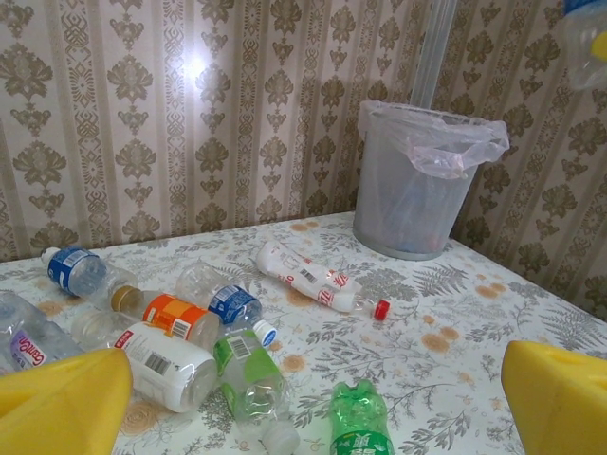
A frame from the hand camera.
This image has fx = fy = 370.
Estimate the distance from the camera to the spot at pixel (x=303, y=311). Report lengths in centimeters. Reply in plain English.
About 58.1cm.
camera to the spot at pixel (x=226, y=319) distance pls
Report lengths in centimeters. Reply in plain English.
Looks like 47.9cm.
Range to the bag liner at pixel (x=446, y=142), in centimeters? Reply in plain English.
The camera is 64.2cm from the bag liner at pixel (x=446, y=142).
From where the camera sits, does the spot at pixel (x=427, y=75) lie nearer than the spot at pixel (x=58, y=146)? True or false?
false
